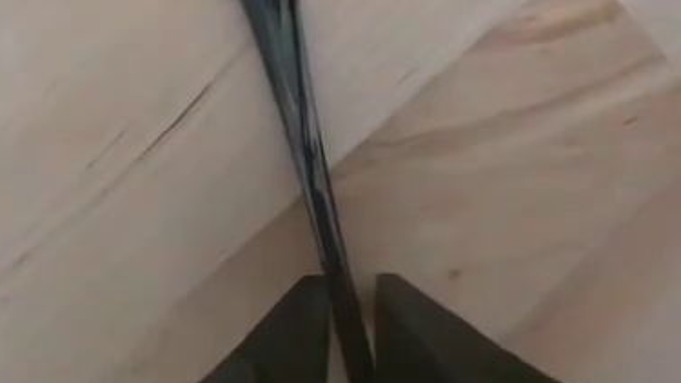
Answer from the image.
Query: So how far away from us is point [162, 68] in this picture? A rough figure will do.
Result: about 4in
Query: What is the distance between the camera and point [280, 100]? A rough figure will do.
Result: about 4in
Query: Quick one: depth of point [456, 40]? A rough figure will do.
Result: about 4in
Query: In this picture, how far from the camera is point [513, 144]? A rough figure will do.
Result: about 4in
Query: In the actual world, point [456, 40] is how far from point [162, 68]? A rough figure will do.
Result: about 2in
Query: How much distance separates the camera from point [226, 186]? A rough figure will do.
Result: about 4in
Query: Tell me the distance from the viewpoint to point [445, 284]. A rough figure will do.
Result: about 4in
Query: Camera-to-point [28, 124] range? A rough figure will do.
Result: about 4in
